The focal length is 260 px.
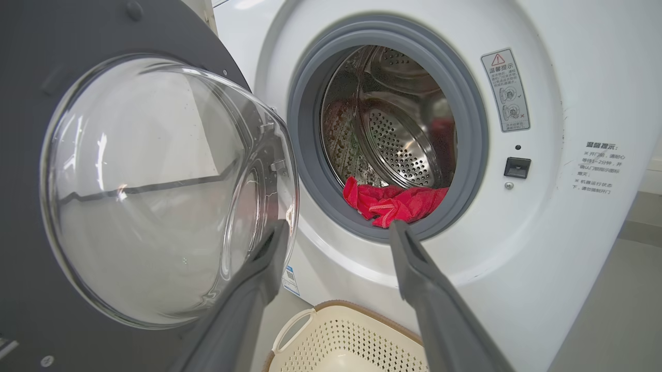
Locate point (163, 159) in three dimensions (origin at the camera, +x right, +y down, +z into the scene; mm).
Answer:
(-143, -23, 218)

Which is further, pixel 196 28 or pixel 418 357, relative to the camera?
pixel 418 357

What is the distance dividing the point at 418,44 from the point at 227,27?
1.150 ft

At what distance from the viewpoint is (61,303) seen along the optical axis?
6.47 inches

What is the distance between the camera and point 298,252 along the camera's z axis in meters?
0.610

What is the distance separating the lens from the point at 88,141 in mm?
181

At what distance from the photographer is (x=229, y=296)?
0.229ft

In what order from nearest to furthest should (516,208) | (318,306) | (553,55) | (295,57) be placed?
(553,55)
(516,208)
(295,57)
(318,306)

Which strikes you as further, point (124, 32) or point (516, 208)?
point (516, 208)

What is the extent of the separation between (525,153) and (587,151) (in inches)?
2.11

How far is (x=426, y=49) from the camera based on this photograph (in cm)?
29.9

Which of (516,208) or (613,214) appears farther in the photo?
(516,208)

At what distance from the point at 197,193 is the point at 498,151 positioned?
0.324 m

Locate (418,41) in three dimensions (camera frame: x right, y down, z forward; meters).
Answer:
(0.099, -0.164, 0.301)

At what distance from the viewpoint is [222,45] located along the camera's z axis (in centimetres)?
38.4

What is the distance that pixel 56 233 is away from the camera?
0.164 metres

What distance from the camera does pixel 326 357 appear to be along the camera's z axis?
0.558 metres

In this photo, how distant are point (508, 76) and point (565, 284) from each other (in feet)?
0.779

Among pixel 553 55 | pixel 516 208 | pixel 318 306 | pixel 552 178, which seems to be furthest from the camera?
pixel 318 306

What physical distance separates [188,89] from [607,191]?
0.407m

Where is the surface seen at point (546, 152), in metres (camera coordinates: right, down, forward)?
(0.219, -0.034, 0.256)

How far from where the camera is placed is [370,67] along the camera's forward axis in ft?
2.387
